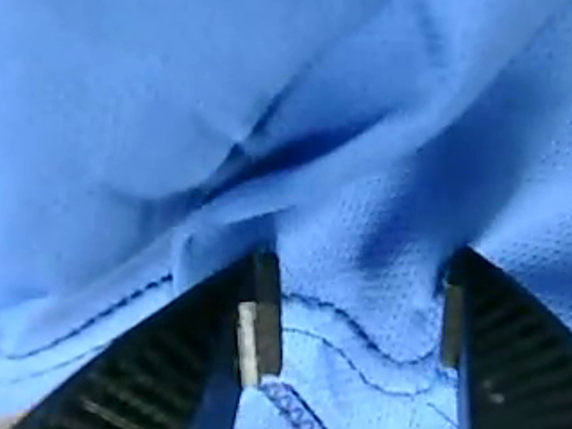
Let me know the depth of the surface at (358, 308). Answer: Roughly 14.0 cm
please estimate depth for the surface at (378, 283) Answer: Roughly 13.8 cm
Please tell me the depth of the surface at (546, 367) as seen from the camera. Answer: Roughly 10.0 cm
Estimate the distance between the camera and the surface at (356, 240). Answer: Roughly 13.4 cm
